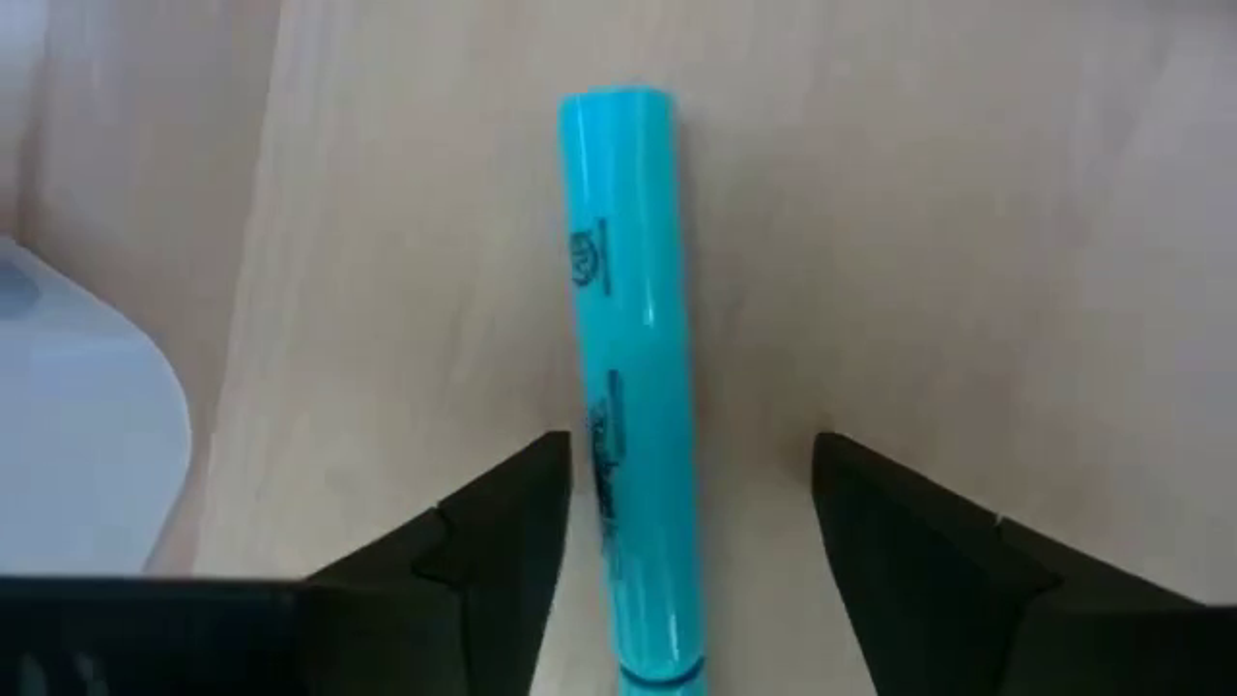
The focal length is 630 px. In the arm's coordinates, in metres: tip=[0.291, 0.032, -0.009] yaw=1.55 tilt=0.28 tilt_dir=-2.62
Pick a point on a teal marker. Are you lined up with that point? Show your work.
Teal marker: pixel (629, 368)
Where the gripper would land: (681, 463)
Offset right in the picture: about -0.007 m
Offset up in the picture: about 0.019 m
Picture right, in the arm's axes = (cos(yaw), sin(yaw)) = (cos(1.55), sin(1.55)) = (0.021, 1.000)
Picture up, in the arm's axes = (-sin(yaw), cos(yaw)) = (-1.000, 0.021)
Move = offset right * picture right + offset up * picture up = -0.007 * (0.021, 1.000) + 0.019 * (-1.000, 0.021) = (-0.019, -0.007) m
Target = tip + move = (0.291, 0.032) + (-0.019, -0.007) = (0.272, 0.025) m
Length of the move = sqrt((-0.019)^2 + (-0.007)^2) = 0.02025 m
Lined up (within 0.02 m)? 0.02025 >= 0.02, so no
